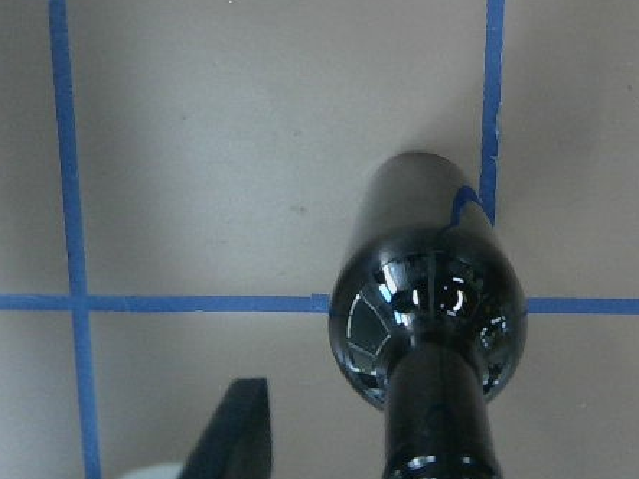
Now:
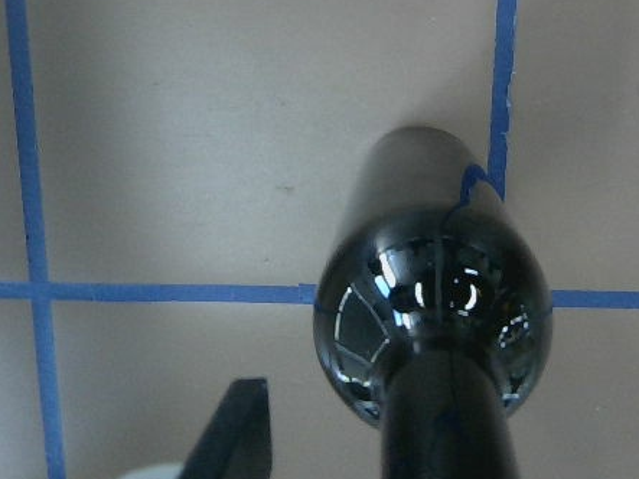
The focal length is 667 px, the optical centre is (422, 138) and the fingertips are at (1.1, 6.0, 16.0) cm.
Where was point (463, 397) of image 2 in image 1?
[450, 383]
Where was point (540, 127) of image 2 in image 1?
[525, 152]
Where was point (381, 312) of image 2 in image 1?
[384, 313]
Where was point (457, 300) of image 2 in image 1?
[447, 303]
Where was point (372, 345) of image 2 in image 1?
[377, 340]
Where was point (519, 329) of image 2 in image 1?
[498, 328]
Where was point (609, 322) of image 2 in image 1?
[591, 326]
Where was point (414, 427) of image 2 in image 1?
[411, 407]
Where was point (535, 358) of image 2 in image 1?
[512, 352]
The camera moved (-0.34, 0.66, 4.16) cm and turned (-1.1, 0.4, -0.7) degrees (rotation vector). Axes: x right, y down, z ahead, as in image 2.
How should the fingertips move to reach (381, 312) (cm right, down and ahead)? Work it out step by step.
In image 1: (384, 313)
Lens distortion: small
With the camera's turn undone = (384, 313) rotated by (1.1, -0.4, 0.7) degrees = (377, 299)
Disparity in y = 299 - 312 = -13 px
Pixels from centre = 299 - 138 = 161 px
Depth = (focal length × move down - pixels from centre × move ahead) / disparity = (667 × 0.66 - 161 × 4.16) / (-13) = (440.22 - 669.76) / (-13) = -229.54 / (-13) = 17.7 cm
Right of the camera = (x - centre x) × depth / focal length = (381 - 422) × 17.7 / 667 = -1.1 cm
Down from the camera = (y - centre y) × depth / focal length = (312 - 138) × 17.7 / 667 = 4.6 cm
Offset = (right, down, depth) - fingertips = (-1.1, 4.6, 17.7) - (1.1, 6.0, 16.0) = (-2.2, -1.4, 1.7) cm
If I closed now, would that point be between the fingertips? no
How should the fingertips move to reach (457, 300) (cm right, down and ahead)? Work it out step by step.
In image 1: (447, 303)
Lens distortion: small
With the camera's turn undone = (447, 303) rotated by (1.1, -0.4, 0.7) degrees = (440, 290)
Disparity in x = 440 - 457 = -17 px
Pixels from centre = 440 - 422 = 18 px
Depth = (focal length × move right - pixels from centre × move ahead) / disparity = (667 × (-0.34) - 18 × 4.16) / (-17) = (-226.78 - 74.88) / (-17) = -301.66 / (-17) = 17.7 cm
Right of the camera = (x - centre x) × depth / focal length = (457 - 422) × 17.7 / 667 = 0.9 cm
Down from the camera = (y - centre y) × depth / focal length = (300 - 138) × 17.7 / 667 = 4.3 cm
Offset = (right, down, depth) - fingertips = (0.9, 4.3, 17.7) - (1.1, 6.0, 16.0) = (-0.2, -1.7, 1.7) cm
If I closed now, would that point be between the fingertips? no
